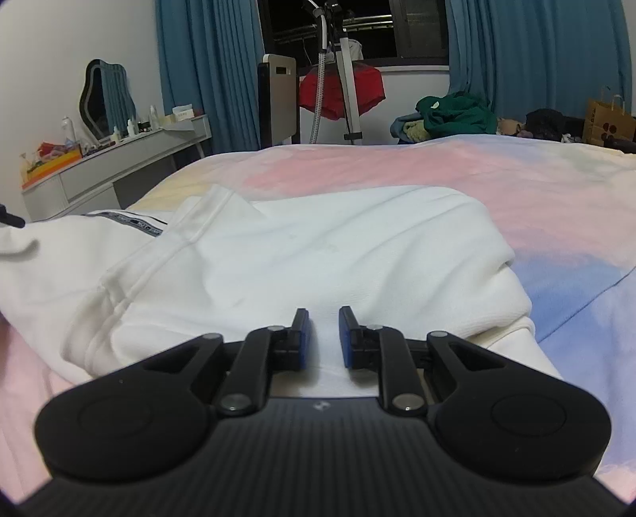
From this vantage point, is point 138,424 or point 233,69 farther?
point 233,69

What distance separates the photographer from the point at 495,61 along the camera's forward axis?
1109 millimetres

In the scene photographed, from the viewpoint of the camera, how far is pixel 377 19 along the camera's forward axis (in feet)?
4.963

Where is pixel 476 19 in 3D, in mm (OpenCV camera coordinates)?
(778, -1183, 1011)

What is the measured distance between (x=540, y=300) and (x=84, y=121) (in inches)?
83.75

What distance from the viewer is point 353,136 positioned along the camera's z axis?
1095 mm

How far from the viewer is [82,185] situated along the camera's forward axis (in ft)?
3.181

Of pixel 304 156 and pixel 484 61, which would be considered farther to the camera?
pixel 484 61

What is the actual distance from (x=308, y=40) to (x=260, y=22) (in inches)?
17.79

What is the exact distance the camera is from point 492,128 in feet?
3.455

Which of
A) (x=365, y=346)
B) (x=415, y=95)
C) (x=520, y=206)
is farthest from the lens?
(x=415, y=95)

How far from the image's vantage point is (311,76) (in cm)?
121.8

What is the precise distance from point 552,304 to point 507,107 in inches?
60.00

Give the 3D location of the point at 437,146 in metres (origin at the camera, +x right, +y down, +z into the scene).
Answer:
(0.181, -0.167, 0.428)

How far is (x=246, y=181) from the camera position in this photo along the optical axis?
1.392ft

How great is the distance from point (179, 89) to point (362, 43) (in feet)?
4.584

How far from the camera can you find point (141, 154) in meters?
1.289

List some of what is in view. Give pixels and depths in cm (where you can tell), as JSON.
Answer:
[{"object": "white garment", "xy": [301, 254]}, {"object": "bed", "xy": [417, 167], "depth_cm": 37.2}, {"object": "dark window", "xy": [357, 28]}]
